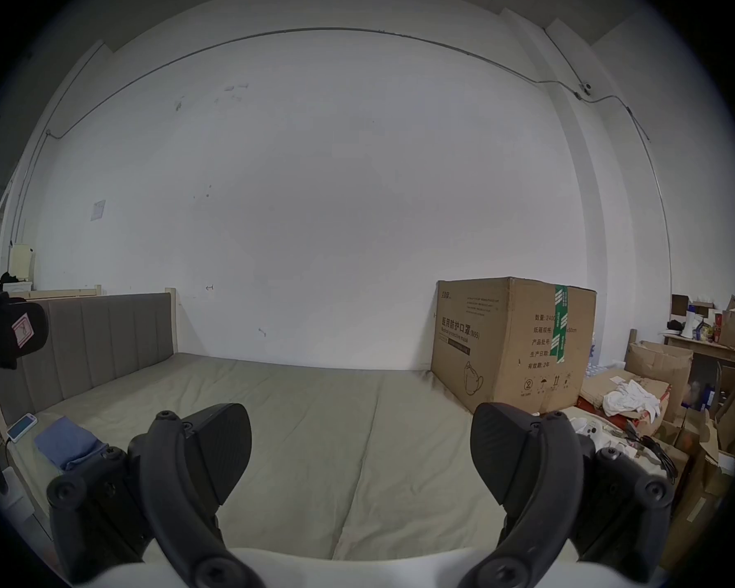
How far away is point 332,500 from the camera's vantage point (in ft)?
1.104

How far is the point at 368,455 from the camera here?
1.638ft

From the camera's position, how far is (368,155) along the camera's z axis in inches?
46.73

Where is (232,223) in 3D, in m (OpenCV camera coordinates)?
(-0.741, -0.398, 1.116)

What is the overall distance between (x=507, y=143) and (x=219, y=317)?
219.9 cm

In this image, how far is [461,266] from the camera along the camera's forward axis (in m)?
1.245

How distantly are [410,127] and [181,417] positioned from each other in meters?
1.788

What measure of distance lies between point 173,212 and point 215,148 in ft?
1.579

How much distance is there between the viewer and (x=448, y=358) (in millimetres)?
1040

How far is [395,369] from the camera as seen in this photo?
1.212 metres

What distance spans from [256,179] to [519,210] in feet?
5.370

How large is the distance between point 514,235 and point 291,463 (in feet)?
5.249

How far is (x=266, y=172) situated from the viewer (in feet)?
3.702

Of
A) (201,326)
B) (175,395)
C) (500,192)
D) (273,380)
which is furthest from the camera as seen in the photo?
(500,192)

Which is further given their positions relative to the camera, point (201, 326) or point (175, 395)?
point (201, 326)

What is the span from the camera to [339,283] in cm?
118.8

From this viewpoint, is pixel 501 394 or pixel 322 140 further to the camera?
pixel 322 140

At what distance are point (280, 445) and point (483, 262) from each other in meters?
1.316

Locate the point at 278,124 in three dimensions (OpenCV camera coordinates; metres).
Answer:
(-0.535, -1.049, 1.125)

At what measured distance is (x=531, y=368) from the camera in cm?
64.6

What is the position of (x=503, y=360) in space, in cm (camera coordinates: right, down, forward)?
(43.3, 20.5, 64.0)

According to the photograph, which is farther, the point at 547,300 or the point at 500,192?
the point at 500,192

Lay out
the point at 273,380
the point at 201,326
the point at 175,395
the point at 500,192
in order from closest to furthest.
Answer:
the point at 175,395 → the point at 273,380 → the point at 201,326 → the point at 500,192
